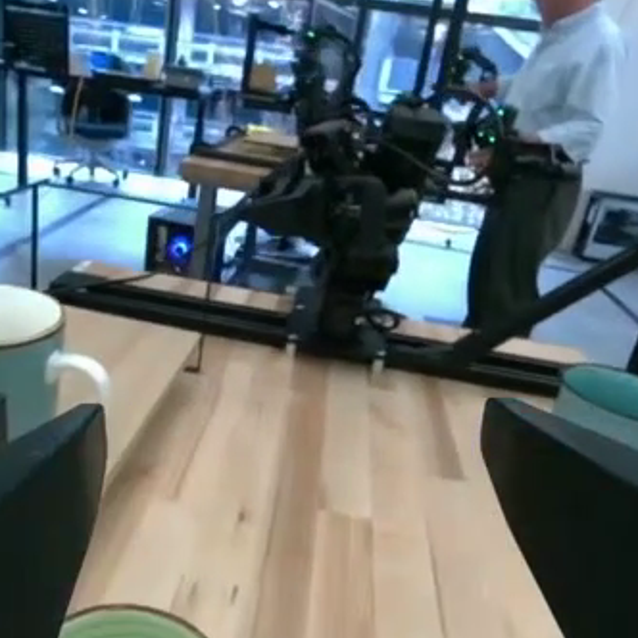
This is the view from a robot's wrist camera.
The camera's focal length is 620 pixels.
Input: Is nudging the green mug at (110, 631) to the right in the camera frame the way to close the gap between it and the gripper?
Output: yes
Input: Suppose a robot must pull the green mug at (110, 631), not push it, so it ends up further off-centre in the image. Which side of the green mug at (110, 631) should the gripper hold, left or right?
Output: left
